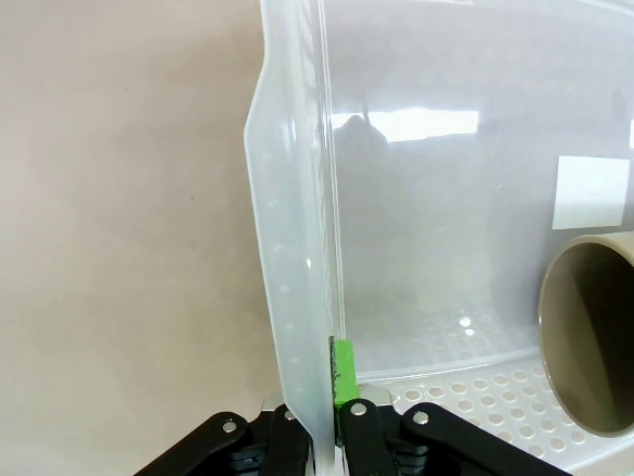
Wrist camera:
At what distance from the camera does the surface at (545, 3) appear?
=> 14.1 cm.
At what distance from the camera does the surface at (355, 250) appear?
=> 17.6 cm.
At what distance from the camera does the surface at (526, 214) appear?
=> 17.6 cm.
At what distance from the camera does the surface at (500, 136) appear?
=> 16.1 cm.
At what distance from the camera does the surface at (357, 463) appear?
=> 7.6 cm.
At what distance from the camera does the surface at (149, 55) appear?
=> 13.7 cm.
Quick one: depth of the surface at (241, 340)?
=> 18.4 cm.
